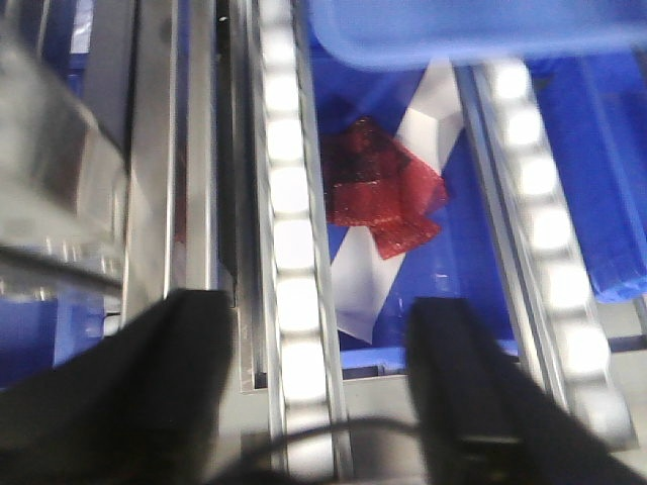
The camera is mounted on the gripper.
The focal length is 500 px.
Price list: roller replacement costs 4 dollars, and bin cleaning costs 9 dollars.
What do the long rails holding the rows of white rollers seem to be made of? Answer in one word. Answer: Metal
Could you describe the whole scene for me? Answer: The view looks past metal rails lined with white rollers, with blue bins around and below them. A crumpled, shiny red item lies in a blue bin along with a white strip. Dark, blurry shapes fill the bottom of the picture, close to the camera.
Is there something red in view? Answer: Yes, there is.
How far is the blue tray at pixel 475,36 from me, looking through this camera in centimetres? Return JSON. Answer: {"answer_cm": 33.1}
The deep blue storage bin at pixel 485,294: less than 50 cm from camera? Return JSON. Answer: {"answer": false}
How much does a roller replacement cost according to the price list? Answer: A roller replacement costs 4 dollars.
